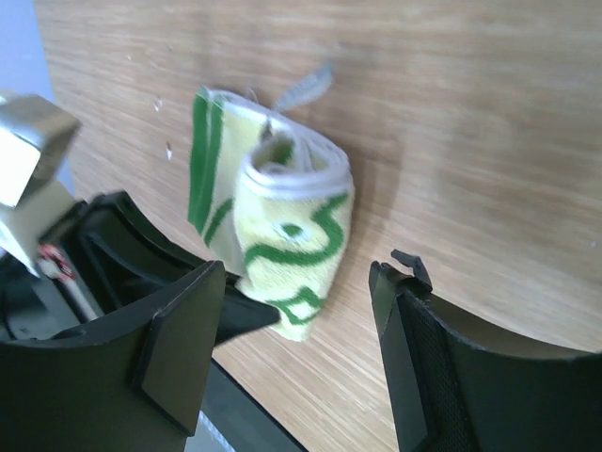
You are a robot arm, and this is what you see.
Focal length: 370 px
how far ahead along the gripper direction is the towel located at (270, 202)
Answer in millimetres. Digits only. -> 39
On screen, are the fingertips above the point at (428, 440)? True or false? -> true
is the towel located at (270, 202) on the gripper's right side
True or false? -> false
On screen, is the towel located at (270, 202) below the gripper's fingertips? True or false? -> false
